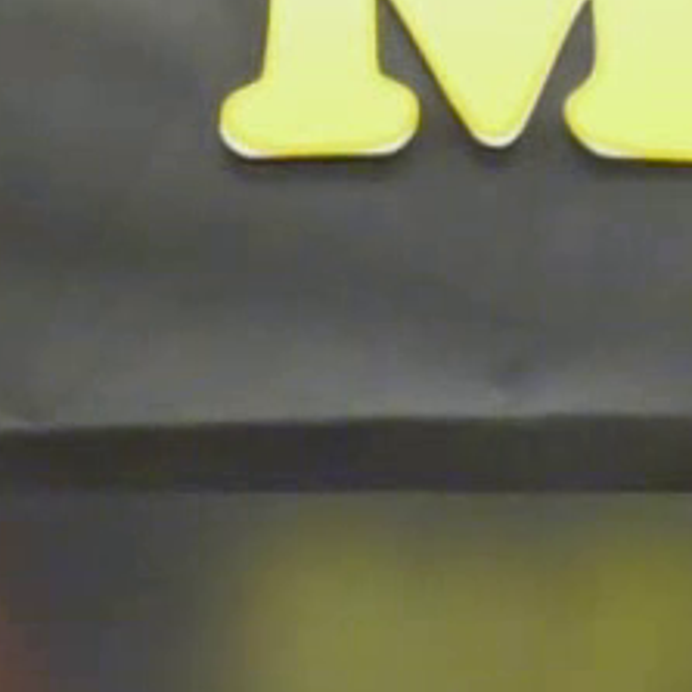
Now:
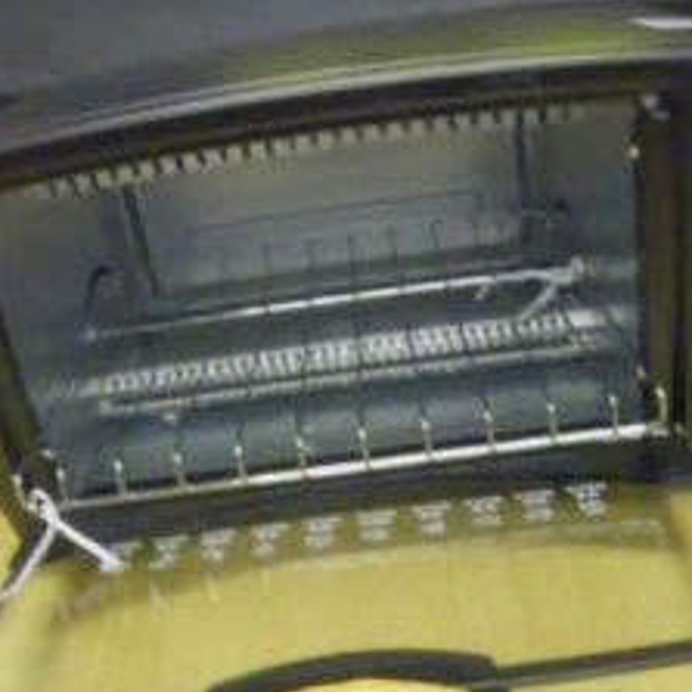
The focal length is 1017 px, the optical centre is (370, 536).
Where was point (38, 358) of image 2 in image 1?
out of view
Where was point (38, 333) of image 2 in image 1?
out of view
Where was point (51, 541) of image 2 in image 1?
out of view
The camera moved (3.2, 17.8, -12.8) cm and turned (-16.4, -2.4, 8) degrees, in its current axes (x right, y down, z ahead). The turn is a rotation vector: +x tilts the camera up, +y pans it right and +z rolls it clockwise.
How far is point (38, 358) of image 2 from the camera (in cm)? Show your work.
Same point in image 1: out of view, so can't triangulate
Depth ≈ 38.0 cm
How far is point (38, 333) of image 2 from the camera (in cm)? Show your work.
Same point in image 1: out of view, so can't triangulate
Depth ≈ 38.0 cm
